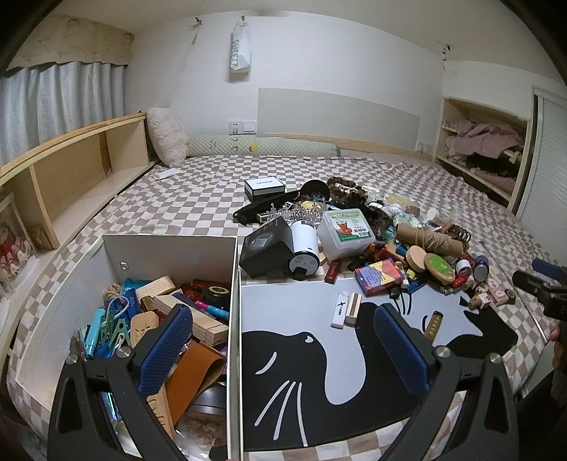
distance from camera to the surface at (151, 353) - 6.7 centimetres
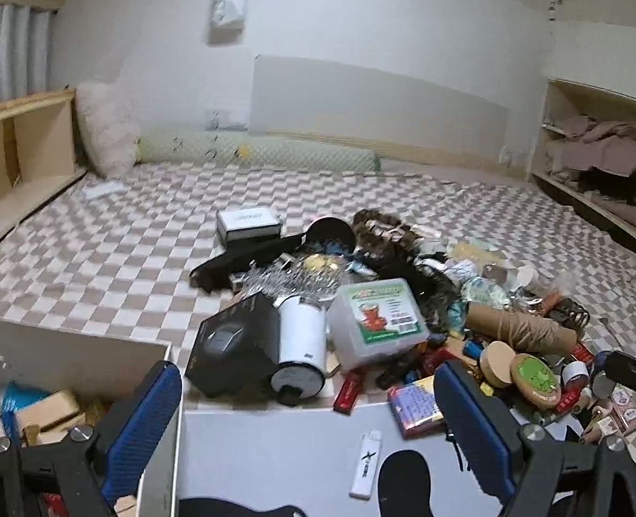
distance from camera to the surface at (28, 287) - 39.8 centimetres
